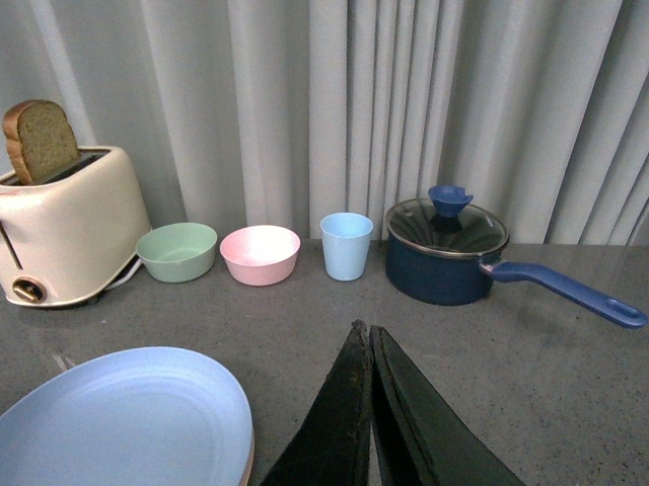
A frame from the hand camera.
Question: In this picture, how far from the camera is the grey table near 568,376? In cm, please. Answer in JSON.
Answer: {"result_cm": 44.9}

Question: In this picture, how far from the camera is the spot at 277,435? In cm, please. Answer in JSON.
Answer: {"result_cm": 38.5}

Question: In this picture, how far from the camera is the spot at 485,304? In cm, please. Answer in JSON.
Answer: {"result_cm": 56.0}

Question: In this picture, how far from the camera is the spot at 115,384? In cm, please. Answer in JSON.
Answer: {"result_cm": 40.6}

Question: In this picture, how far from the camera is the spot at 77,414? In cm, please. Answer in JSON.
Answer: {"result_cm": 37.8}

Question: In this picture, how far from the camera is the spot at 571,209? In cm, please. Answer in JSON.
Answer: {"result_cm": 68.0}

